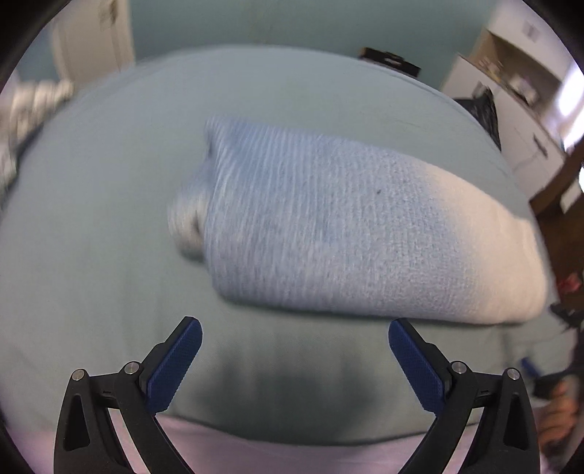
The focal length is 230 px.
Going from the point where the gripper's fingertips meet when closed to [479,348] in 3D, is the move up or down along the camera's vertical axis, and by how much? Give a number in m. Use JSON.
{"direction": "down", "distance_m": 0.077}

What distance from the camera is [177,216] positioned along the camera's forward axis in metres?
0.169

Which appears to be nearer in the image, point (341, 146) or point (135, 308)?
point (135, 308)

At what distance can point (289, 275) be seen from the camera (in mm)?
150

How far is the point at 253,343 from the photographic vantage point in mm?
153

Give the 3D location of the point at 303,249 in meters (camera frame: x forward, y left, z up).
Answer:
(0.151, -0.005, 0.002)

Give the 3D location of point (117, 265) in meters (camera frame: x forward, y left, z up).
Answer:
(0.154, 0.158, -0.012)

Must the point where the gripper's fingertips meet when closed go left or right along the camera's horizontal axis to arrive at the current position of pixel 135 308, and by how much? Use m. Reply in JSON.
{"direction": "left", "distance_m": 0.128}

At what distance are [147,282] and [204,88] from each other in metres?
0.325

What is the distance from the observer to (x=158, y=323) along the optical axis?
14.3 cm

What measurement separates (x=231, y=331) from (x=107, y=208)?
0.188 m

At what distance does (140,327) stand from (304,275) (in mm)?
134

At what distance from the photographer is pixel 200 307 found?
0.155 m

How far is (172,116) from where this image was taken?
0.794ft

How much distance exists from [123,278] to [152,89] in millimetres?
380

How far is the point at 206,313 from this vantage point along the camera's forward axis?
0.508 ft

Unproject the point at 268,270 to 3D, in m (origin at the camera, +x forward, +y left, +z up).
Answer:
(0.149, 0.018, -0.012)

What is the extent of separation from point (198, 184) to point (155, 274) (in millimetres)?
86

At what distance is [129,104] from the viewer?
256 millimetres

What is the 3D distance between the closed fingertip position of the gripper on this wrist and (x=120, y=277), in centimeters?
15.3

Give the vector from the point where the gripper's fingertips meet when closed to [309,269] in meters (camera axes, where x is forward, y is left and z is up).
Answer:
(0.020, -0.009, 0.023)

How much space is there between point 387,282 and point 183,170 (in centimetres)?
21.7

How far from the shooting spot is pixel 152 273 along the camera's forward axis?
0.158 meters
